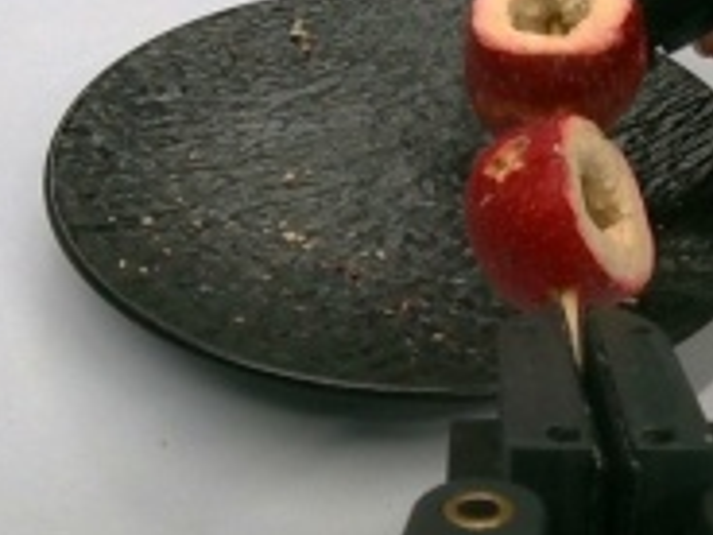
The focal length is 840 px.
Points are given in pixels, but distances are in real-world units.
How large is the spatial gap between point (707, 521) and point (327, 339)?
0.466 feet

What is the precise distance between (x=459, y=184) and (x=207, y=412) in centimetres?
10.6

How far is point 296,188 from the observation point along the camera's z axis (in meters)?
0.258

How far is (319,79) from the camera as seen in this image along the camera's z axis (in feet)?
0.996

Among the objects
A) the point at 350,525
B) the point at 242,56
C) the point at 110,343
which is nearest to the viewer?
the point at 350,525

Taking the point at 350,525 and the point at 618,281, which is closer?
the point at 618,281

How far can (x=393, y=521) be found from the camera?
18.1 cm

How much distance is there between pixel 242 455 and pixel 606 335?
12.0 centimetres

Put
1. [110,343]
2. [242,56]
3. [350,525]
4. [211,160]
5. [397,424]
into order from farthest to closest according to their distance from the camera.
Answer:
[242,56] → [211,160] → [110,343] → [397,424] → [350,525]

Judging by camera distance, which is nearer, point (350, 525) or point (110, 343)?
point (350, 525)

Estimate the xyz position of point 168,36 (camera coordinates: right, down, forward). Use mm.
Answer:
(-61, -77, 302)

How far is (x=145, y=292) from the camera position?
206 millimetres

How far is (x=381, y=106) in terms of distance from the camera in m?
0.293

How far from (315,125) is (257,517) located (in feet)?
0.465

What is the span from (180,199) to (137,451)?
0.254ft

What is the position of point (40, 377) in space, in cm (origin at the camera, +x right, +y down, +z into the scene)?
(-7.5, 2.7, 21.7)

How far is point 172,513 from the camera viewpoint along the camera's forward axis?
18.5 cm

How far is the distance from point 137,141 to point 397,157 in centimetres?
7.7

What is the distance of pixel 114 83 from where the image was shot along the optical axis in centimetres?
27.8

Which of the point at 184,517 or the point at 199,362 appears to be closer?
the point at 184,517

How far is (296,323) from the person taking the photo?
207 millimetres

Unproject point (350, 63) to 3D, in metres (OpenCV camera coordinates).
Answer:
(-0.001, -0.072, 0.310)

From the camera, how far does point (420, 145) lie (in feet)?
0.910
